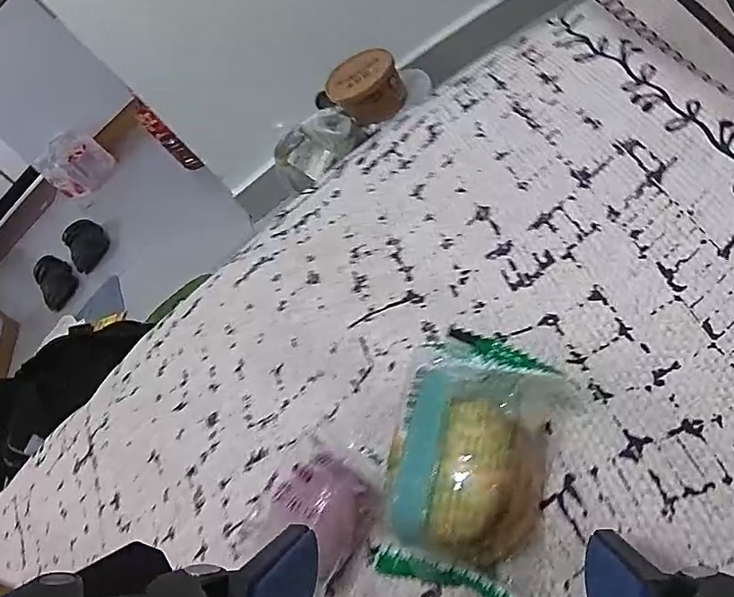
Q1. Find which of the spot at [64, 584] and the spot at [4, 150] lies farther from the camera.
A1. the spot at [4, 150]

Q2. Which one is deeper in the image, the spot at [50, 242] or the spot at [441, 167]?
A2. the spot at [50, 242]

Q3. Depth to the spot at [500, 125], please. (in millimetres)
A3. 291 mm

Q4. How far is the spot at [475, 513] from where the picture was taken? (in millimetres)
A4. 176 mm

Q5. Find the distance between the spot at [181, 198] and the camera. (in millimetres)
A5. 1678 mm

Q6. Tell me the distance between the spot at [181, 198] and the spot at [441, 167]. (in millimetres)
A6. 1481 mm

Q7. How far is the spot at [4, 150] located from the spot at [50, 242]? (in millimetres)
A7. 851 mm

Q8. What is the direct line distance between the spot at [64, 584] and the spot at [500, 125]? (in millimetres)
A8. 260 mm

